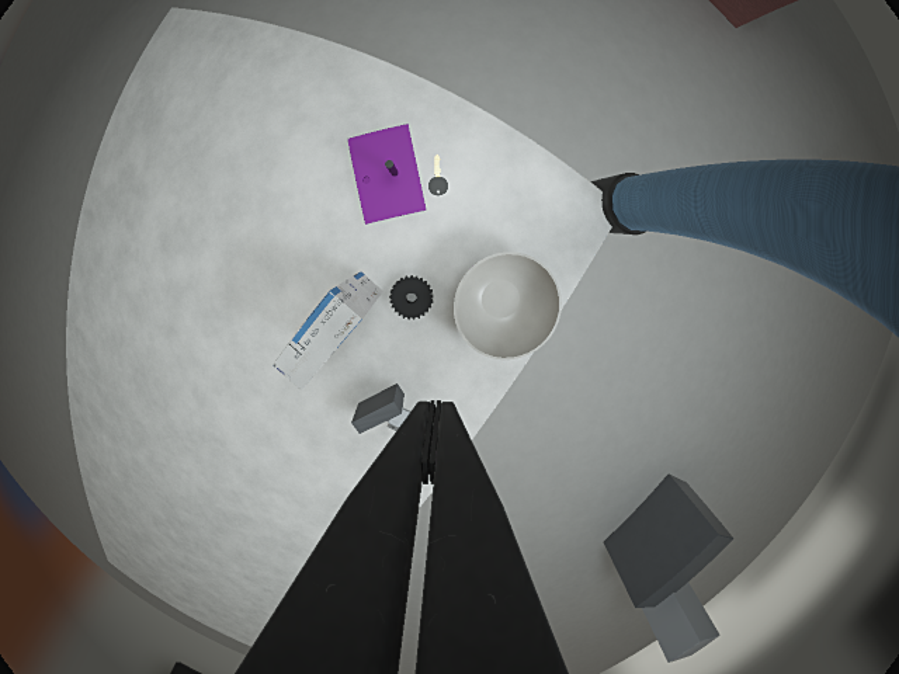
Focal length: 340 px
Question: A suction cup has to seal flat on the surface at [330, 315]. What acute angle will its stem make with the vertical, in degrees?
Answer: About 0°.

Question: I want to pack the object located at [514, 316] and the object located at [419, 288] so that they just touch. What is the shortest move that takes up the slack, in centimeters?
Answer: About 3.4 centimetres.

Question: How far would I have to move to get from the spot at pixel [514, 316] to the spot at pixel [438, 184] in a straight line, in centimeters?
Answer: About 20.2 centimetres.

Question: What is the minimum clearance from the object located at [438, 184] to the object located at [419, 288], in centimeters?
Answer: About 10.7 centimetres.

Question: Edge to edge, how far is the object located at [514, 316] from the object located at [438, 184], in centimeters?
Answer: About 10.0 centimetres.

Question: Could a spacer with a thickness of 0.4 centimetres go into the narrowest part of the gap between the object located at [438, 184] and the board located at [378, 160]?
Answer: Yes.

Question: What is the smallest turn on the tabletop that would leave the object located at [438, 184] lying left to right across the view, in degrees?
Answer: About 80°.

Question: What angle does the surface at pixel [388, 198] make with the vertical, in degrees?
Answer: About 90°.

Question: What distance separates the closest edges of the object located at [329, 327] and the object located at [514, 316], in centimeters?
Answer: About 8.9 centimetres.

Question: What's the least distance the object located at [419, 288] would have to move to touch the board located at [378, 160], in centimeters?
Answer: About 7.8 centimetres.

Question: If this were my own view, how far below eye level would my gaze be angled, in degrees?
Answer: About 72°.

